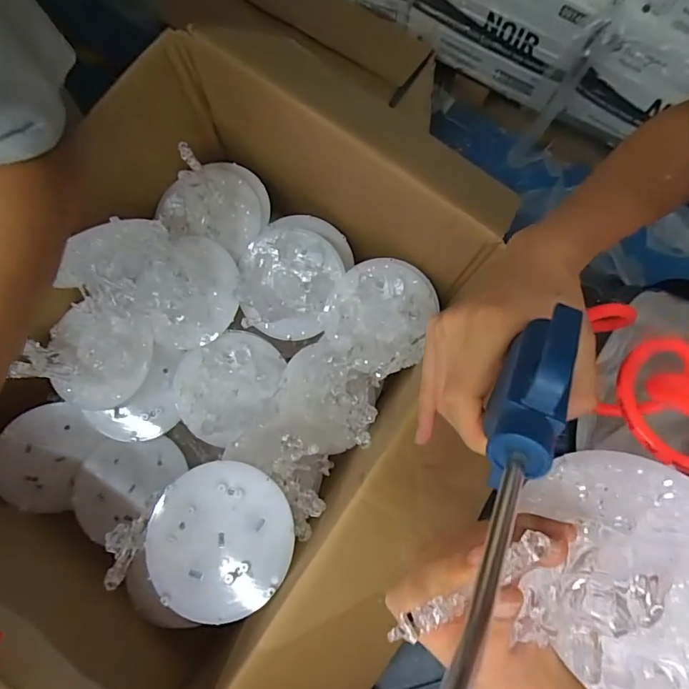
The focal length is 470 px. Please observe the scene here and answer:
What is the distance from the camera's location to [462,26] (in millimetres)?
1045

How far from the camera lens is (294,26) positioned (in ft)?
3.54

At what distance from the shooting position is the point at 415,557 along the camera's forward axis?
399mm

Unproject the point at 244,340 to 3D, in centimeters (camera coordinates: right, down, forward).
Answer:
(-11.5, -0.5, 54.2)

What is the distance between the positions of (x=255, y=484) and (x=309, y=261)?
0.836 ft

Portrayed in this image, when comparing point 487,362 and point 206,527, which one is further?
point 206,527

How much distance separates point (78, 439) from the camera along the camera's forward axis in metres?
0.54

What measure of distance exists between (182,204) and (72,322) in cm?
18.9

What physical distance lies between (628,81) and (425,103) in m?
0.41

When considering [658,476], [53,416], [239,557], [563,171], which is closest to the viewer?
[658,476]

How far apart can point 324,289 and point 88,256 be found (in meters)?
0.24

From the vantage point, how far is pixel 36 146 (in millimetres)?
323

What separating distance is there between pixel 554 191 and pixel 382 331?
89.1 cm

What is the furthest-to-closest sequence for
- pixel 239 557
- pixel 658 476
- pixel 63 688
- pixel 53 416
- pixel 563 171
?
1. pixel 563 171
2. pixel 53 416
3. pixel 239 557
4. pixel 63 688
5. pixel 658 476

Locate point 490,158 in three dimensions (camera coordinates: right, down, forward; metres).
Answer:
(0.389, -0.495, 1.246)

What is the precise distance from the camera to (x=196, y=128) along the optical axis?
1.788ft

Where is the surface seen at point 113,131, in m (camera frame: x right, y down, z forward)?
(-0.221, -0.204, 0.449)

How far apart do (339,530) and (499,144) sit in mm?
1159

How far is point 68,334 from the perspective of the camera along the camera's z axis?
1.785 ft

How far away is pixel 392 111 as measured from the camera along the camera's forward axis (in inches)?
39.83

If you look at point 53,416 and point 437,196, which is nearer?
point 437,196

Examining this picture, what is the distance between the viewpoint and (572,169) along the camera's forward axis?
1186 millimetres

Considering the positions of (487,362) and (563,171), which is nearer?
(487,362)
